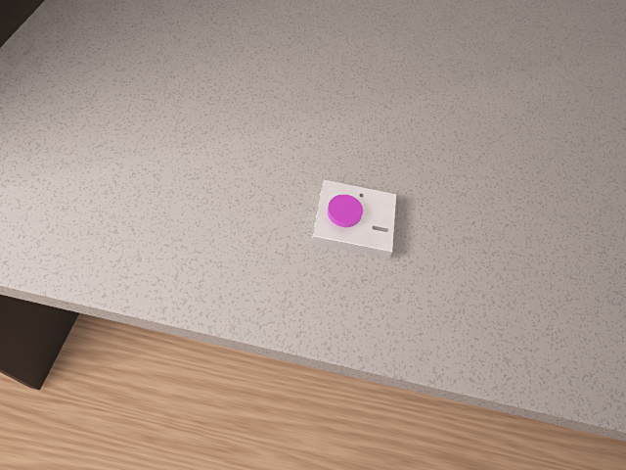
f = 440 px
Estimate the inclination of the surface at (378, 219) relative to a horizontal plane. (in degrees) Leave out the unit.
0
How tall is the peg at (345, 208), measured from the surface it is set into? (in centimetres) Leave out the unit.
0.7
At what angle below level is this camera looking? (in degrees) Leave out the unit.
58
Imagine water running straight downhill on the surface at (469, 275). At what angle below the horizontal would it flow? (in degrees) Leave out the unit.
0
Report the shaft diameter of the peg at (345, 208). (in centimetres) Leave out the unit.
3.6
